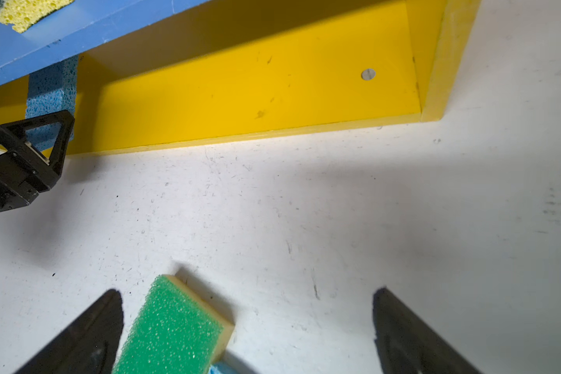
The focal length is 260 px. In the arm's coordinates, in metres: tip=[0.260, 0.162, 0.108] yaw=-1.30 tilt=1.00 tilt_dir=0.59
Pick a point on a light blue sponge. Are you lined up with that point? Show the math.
Light blue sponge: pixel (53, 91)
Where the gripper would land if it went straight down: (310, 294)
Offset right in the image: about -0.274 m
Offset up in the image: about 0.204 m
Image right, in the arm's axes = (cos(yaw), sin(yaw)) = (cos(-1.30), sin(-1.30)) = (0.267, -0.964)
Image up, in the arm's axes = (-sin(yaw), cos(yaw)) = (0.964, 0.267)
Move = offset right * image right + offset up * image up = -0.274 * (0.267, -0.964) + 0.204 * (0.964, 0.267) = (0.123, 0.319) m
Target = tip + move = (0.260, 0.162) + (0.123, 0.319) = (0.383, 0.481) m
Length of the move = sqrt(0.123^2 + 0.319^2) = 0.342 m
Lined up (within 0.02 m)? 0.342 >= 0.02, so no
